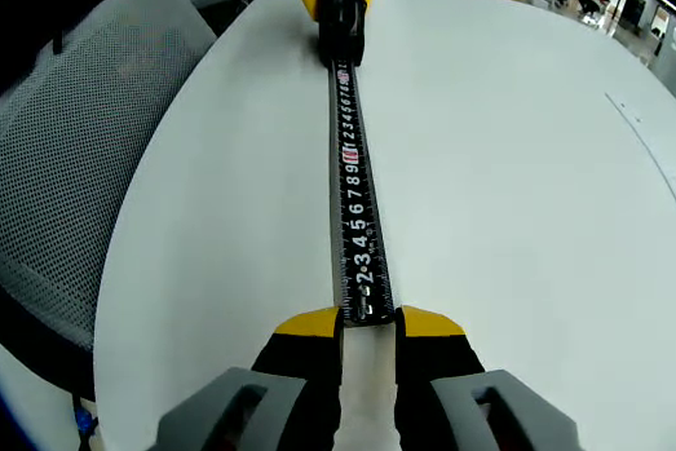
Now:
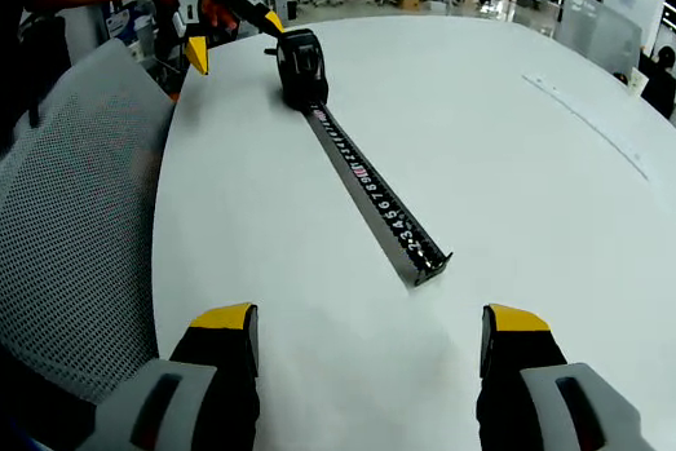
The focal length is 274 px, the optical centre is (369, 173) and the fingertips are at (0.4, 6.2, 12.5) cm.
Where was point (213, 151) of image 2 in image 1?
[223, 96]
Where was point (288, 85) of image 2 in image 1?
[323, 38]
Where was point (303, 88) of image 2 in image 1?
[334, 43]
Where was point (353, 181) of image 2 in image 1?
[337, 163]
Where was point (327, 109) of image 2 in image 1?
[355, 72]
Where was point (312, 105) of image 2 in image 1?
[340, 64]
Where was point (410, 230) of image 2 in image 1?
[367, 237]
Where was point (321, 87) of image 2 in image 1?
[355, 45]
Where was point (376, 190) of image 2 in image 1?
[357, 184]
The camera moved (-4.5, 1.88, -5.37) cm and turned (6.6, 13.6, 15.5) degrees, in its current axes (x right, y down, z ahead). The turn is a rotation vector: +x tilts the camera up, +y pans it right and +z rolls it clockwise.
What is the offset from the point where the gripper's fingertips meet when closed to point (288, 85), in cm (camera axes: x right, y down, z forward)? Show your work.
In image 1: (323, 38)
Lens distortion: significant, but it mostly cancels in the depth
Without the rotation = (323, 38) rotated by (-6.6, -13.6, -15.5) degrees = (224, 92)
Disparity in x = 224 − 288 = -64 px
Pixels from centre = 224 − 369 = -145 px
Depth = (focal length × move right − pixels from centre × move ahead) / disparity = (274 × (-4.5) − (-145) × (-5.37)) / (-64) = (-1233 − 778.65) / (-64) = -2011.65 / (-64) = 31.4 cm
Right of the camera ≈ -9.9 cm
Down from the camera ≈ -10.7 cm
From the fingertips = (right, down, depth) − fingertips = (-9.9, -10.7, 31.4) − (0.4, 6.2, 12.5) = (-10.3, -16.9, 18.9) cm
Between the fingers? no
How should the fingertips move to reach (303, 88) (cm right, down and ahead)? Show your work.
In image 1: (334, 43)
Lens distortion: small
Without the rotation = (334, 43) rotated by (-6.6, -13.6, -15.5) degrees = (237, 95)
Disparity in x = 237 − 303 = -66 px
Pixels from centre = 237 − 369 = -132 px
Depth = (focal length × move right − pixels from centre × move ahead) / disparity = (274 × (-4.5) − (-132) × (-5.37)) / (-66) = (-1233 − 708.84) / (-66) = -1941.84 / (-66) = 29.4 cm
Right of the camera ≈ -7.6 cm
Down from the camera ≈ -9.6 cm
From the fingertips = (right, down, depth) − fingertips = (-7.6, -9.6, 29.4) − (0.4, 6.2, 12.5) = (-8.0, -15.8, 16.9) cm
Between the fingers? no
